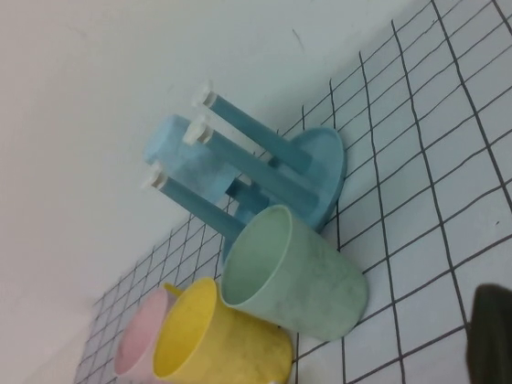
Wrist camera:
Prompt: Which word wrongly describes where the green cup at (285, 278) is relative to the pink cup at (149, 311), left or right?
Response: Left.

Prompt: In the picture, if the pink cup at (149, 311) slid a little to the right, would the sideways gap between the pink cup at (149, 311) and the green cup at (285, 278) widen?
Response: No.

